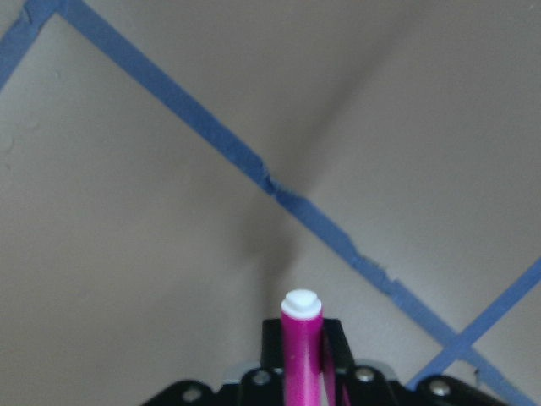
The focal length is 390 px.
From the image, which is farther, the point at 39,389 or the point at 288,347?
the point at 39,389

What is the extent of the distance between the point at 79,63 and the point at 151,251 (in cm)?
8.4

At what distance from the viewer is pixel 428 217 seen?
180mm

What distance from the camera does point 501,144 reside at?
173 mm

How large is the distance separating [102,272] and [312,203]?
0.332 feet

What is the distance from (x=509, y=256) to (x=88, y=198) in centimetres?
19.6

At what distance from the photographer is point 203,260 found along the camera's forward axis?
18.2 centimetres

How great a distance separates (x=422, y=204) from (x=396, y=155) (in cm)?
2.6

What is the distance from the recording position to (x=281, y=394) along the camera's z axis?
0.106 meters

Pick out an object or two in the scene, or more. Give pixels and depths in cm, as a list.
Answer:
- pink pen (302,355): 12.8 cm

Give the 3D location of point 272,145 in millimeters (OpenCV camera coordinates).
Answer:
(0, -25, 169)

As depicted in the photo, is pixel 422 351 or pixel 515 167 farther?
pixel 422 351

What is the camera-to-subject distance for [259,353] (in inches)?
7.70

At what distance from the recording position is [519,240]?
0.185 m

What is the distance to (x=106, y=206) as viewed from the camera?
0.567 feet

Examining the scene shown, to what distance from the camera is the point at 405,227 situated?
0.181 metres

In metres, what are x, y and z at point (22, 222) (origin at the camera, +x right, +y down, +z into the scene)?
(-0.110, 0.008, 0.173)
